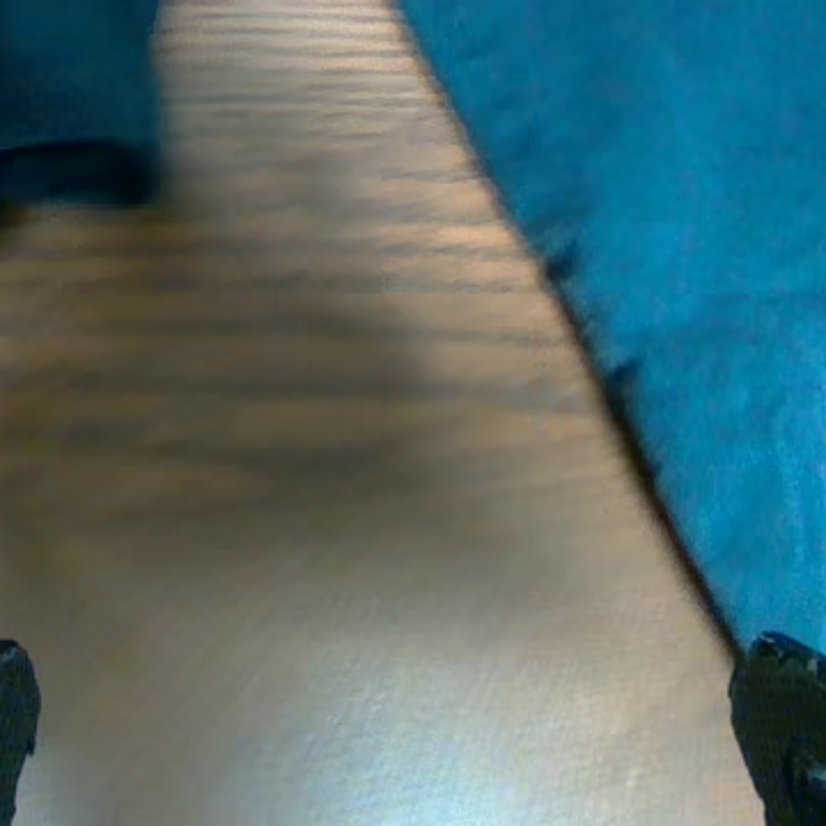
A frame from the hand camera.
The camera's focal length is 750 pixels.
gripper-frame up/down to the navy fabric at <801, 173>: Up by 4.2 cm
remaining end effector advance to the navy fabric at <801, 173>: 14.5 cm
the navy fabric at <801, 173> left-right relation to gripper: Right
